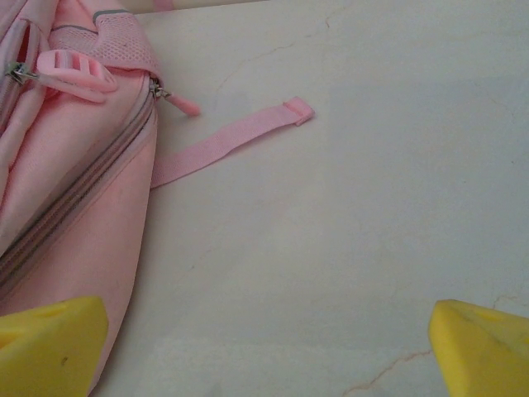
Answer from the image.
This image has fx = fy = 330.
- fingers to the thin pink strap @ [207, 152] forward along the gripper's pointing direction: 15.5 cm
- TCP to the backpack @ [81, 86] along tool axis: 11.8 cm
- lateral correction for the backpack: left
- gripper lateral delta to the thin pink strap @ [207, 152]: left 4.3 cm
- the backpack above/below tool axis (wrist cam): up 4.8 cm
